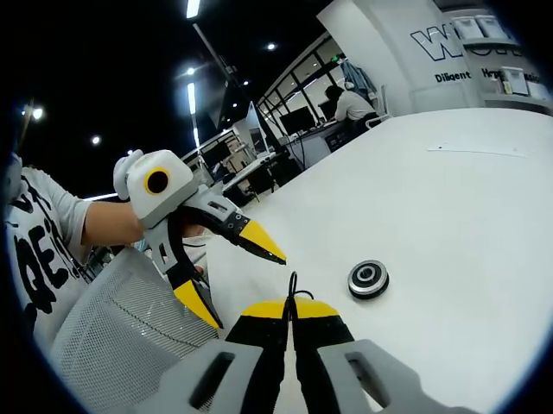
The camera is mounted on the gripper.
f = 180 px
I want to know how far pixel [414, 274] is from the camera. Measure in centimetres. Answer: The depth is 14.4 centimetres.
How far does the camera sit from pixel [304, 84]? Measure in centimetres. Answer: The camera is 330.3 centimetres from pixel [304, 84].
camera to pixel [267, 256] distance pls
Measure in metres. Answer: Pixel [267, 256] sits about 0.158 metres away.
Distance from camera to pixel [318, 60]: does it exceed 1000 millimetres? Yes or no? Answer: yes
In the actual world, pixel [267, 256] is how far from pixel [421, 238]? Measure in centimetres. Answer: Looks like 17.9 centimetres.
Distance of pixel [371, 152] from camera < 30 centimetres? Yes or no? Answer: no
